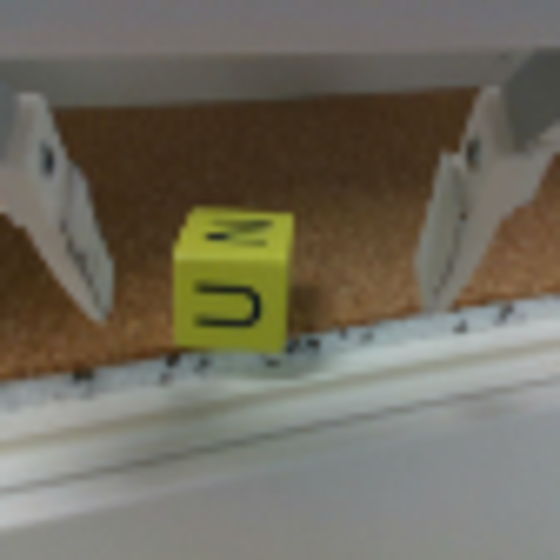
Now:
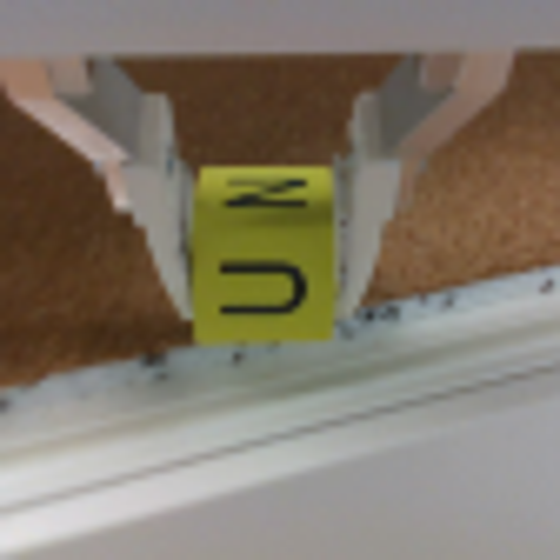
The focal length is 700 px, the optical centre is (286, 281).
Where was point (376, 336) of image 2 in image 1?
[297, 365]
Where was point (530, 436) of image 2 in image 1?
[426, 458]
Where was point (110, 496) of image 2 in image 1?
[22, 495]
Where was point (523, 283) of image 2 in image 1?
[438, 323]
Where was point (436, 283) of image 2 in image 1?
[355, 318]
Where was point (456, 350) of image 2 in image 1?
[369, 379]
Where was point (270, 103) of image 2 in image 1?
[231, 159]
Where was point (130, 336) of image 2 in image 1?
[61, 352]
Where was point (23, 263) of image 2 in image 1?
out of view
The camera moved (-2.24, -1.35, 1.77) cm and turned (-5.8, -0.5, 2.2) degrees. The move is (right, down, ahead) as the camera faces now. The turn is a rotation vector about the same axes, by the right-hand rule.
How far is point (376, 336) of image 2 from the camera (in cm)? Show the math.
In image 1: (297, 365)
Lens distortion: small
With the camera's turn undone = (297, 365) rotated by (5.8, 0.5, -2.2) degrees = (305, 293)
Parallax in x = 305 − 376 = -71 px
Pixels from centre = 305 − 286 = 19 px
Depth = (focal length × move right − pixels from centre × move ahead) / parallax = (700 × (-2.24) − 19 × 1.77) / (-71) = (-1568 − 33.63) / (-71) = -1601.63 / (-71) = 22.6 cm
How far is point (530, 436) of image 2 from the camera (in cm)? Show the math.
In image 1: (426, 458)
Lens distortion: small
With the camera's turn undone = (426, 458) rotated by (5.8, 0.5, -2.2) degrees = (435, 379)
Parallax in x = 435 − 530 = -95 px
Pixels from centre = 435 − 286 = 149 px
Depth = (focal length × move right − pixels from centre × move ahead) / parallax = (700 × (-2.24) − 149 × 1.77) / (-95) = (-1568 − 263.73) / (-95) = -1831.73 / (-95) = 19.3 cm
